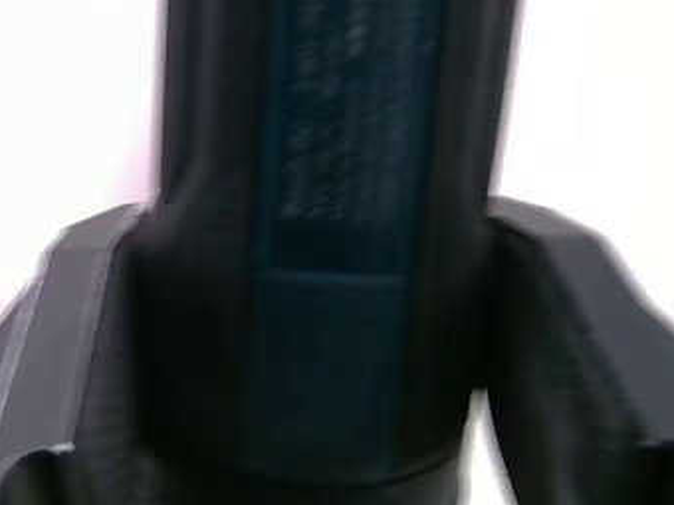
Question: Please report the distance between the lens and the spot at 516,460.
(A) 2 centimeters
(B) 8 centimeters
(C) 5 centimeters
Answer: (B) 8 centimeters

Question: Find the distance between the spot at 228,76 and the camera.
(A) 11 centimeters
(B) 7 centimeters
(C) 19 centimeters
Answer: (B) 7 centimeters

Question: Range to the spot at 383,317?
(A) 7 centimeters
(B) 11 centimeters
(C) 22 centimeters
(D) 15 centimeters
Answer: (A) 7 centimeters

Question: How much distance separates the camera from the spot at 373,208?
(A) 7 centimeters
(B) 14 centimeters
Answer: (A) 7 centimeters

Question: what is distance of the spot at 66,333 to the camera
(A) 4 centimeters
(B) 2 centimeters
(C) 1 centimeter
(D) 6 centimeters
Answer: (D) 6 centimeters

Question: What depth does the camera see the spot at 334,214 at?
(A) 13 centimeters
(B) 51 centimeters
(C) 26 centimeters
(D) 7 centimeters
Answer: (D) 7 centimeters

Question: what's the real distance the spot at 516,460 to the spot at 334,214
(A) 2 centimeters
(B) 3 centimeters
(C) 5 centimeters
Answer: (B) 3 centimeters

